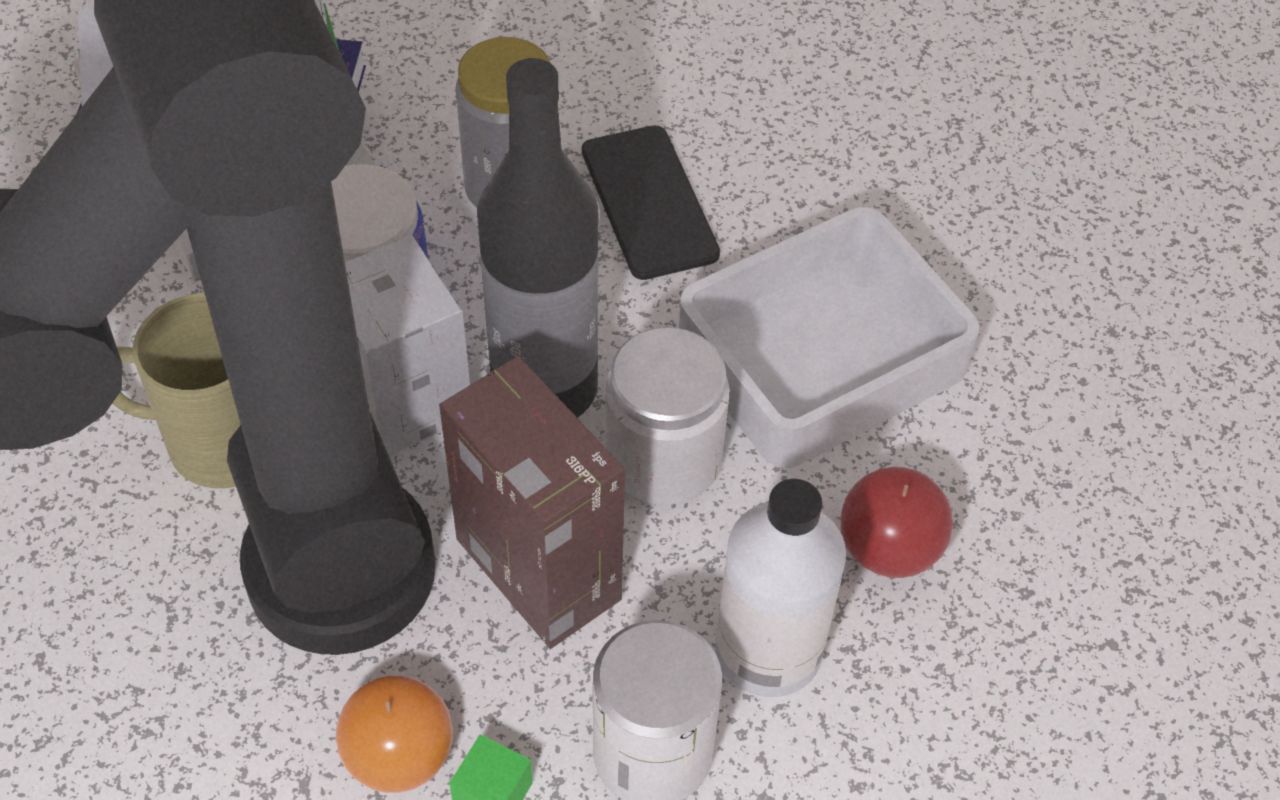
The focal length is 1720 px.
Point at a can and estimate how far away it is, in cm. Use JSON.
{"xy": [655, 711], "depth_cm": 96.4}
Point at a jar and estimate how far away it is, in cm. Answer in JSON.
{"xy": [667, 414], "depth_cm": 108.8}
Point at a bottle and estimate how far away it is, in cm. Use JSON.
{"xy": [541, 246], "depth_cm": 105.1}
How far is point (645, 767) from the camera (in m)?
0.99
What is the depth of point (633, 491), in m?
1.16
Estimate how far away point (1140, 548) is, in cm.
116.0
